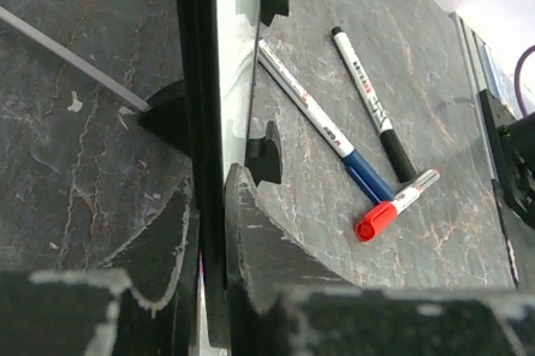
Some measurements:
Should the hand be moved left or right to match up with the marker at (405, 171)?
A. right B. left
A
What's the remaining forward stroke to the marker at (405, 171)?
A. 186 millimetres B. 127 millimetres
B
